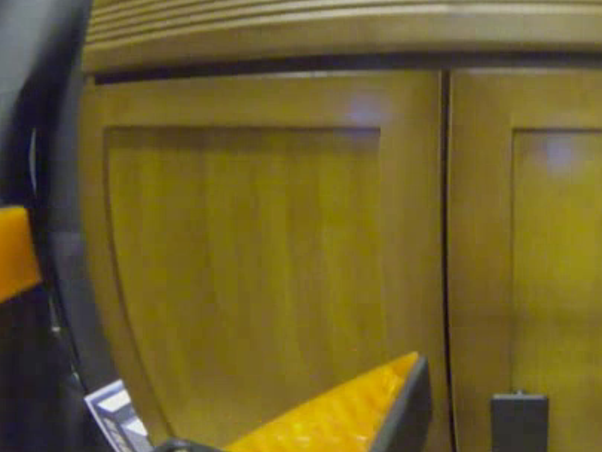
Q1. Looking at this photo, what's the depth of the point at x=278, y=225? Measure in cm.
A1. The camera is 26.1 cm from the point at x=278, y=225.

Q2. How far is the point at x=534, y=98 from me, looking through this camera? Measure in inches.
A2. Estimated at 7.4 in.

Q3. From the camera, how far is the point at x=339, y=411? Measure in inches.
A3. About 5.0 in from the camera.

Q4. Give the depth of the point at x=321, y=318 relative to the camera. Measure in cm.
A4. Roughly 26.6 cm.

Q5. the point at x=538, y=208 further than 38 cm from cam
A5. No.

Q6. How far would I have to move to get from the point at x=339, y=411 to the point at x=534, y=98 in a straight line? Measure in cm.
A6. That's roughly 16.9 cm.

